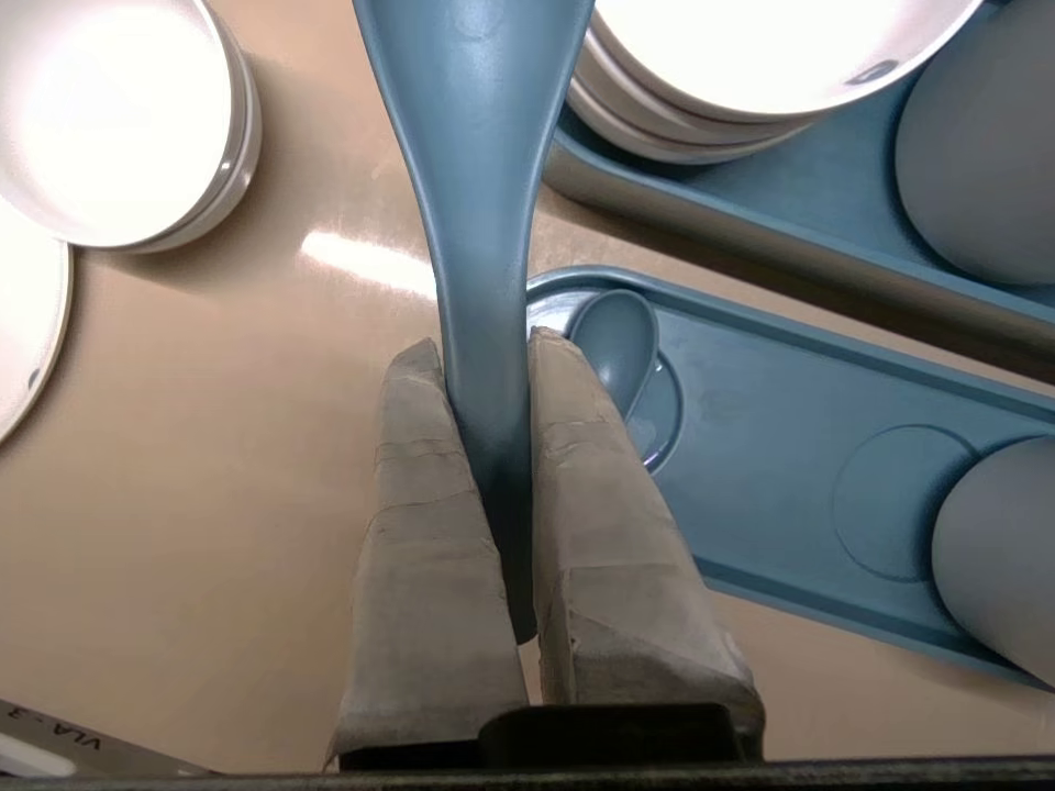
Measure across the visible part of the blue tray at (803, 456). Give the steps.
Physical size ≈ 12.5 cm
Endpoints: (760, 601), (840, 337)
Apparent size = √((840 - 760)² + (601 - 337)²) = 276 px
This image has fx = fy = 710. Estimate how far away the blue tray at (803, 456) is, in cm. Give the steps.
Depth = focal length · physical size / apparent size = 710 · 12.5 / 276 = 32.2 cm
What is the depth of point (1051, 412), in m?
0.317
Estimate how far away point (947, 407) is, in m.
0.325
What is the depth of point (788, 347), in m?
0.325
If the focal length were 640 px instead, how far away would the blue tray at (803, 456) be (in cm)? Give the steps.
Depth = focal length · physical size / apparent size = 640 · 12.5 / 276 = 29.0 cm
